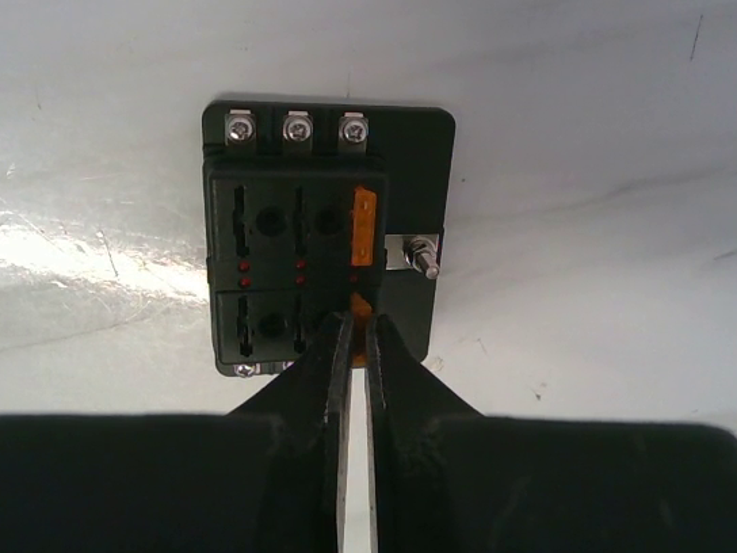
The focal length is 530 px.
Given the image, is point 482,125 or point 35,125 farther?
point 482,125

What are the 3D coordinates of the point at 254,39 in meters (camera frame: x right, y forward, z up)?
(-0.030, 0.136, 0.061)

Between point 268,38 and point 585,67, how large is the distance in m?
0.093

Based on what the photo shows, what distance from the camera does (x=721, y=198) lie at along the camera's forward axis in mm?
186

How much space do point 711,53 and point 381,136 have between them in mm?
109

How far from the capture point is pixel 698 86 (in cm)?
16.6

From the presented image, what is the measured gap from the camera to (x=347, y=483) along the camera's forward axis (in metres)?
0.088

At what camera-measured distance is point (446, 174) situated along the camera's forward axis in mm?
157

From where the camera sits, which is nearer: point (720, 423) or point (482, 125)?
point (482, 125)

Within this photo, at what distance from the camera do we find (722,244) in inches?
7.67

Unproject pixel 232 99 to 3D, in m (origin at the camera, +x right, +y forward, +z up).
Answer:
(-0.036, 0.141, 0.047)

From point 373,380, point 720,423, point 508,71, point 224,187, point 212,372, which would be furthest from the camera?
point 720,423

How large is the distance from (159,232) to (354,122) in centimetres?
6.4

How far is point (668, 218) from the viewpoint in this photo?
185mm

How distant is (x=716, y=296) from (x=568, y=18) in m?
0.126

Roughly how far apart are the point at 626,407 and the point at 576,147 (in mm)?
117

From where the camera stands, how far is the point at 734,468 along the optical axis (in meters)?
0.033

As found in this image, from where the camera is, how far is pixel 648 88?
0.535ft

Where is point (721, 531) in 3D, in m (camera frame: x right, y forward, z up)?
(0.020, 0.030, -0.014)

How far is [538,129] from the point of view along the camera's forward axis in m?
0.161

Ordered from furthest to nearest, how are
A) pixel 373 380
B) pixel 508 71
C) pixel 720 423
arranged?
pixel 720 423
pixel 508 71
pixel 373 380

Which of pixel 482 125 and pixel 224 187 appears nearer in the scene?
pixel 224 187

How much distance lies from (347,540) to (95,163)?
0.568 feet
